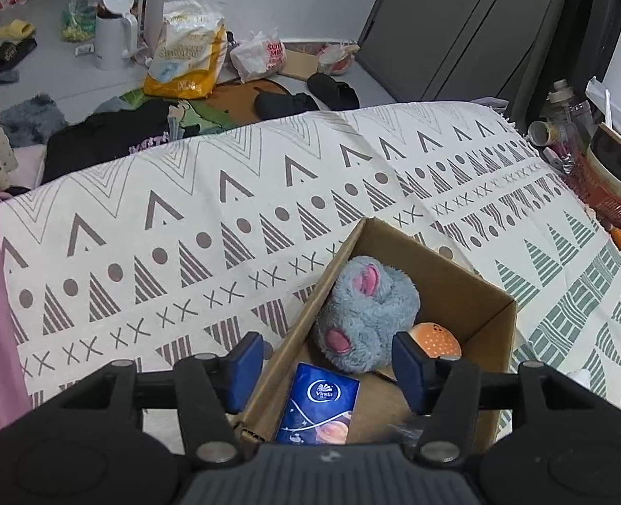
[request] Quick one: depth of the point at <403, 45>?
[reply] Roughly 137.0 cm from the viewpoint.
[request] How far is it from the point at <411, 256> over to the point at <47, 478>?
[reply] Looks like 29.8 cm.
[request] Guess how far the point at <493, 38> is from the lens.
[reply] I'd say 104.1 cm.
